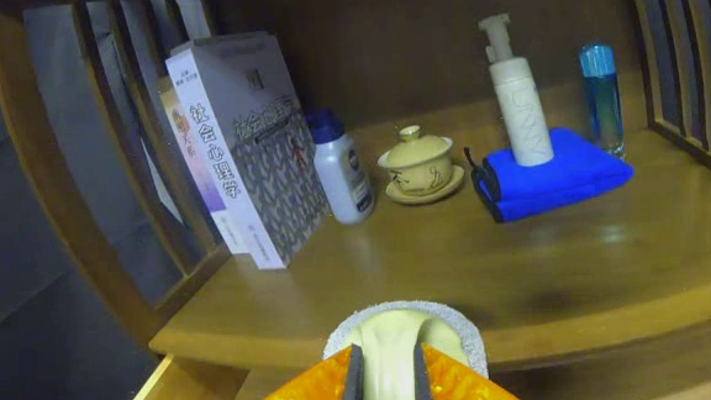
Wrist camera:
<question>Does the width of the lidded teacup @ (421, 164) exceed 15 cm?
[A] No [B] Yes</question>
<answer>[A] No</answer>
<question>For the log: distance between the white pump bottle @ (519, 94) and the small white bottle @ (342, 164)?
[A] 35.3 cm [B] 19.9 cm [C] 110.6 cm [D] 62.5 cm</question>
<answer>[B] 19.9 cm</answer>
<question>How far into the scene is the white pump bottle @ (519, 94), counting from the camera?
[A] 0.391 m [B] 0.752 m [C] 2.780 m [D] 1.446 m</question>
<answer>[A] 0.391 m</answer>
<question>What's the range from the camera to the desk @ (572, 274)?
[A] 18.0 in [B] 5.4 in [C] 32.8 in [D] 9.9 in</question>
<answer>[D] 9.9 in</answer>
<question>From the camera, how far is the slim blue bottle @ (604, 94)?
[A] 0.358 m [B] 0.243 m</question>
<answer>[A] 0.358 m</answer>
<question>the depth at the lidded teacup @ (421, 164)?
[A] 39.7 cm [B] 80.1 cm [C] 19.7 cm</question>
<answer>[A] 39.7 cm</answer>
